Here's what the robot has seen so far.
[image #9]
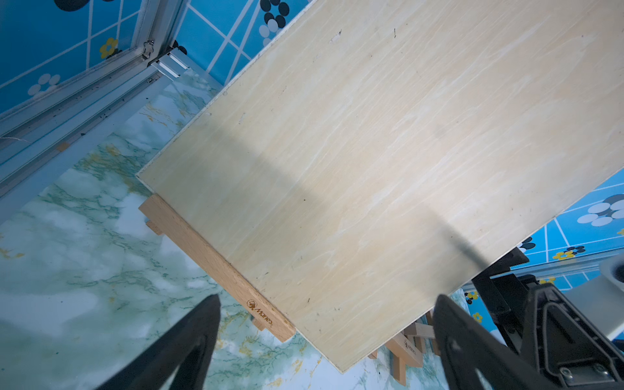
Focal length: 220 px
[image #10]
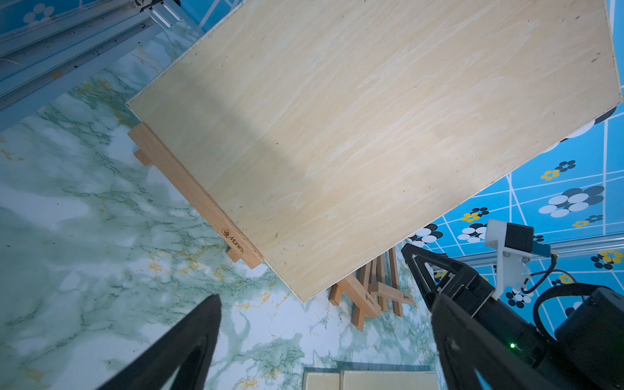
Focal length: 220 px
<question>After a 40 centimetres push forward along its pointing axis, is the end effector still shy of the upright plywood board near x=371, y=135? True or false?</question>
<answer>false</answer>
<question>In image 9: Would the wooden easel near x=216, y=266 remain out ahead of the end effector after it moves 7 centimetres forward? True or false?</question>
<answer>true</answer>
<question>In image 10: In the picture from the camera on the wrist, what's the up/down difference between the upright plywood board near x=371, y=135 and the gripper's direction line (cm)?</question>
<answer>2.4 up</answer>
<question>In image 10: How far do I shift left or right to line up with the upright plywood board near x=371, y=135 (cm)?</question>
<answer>5.3 to the right</answer>
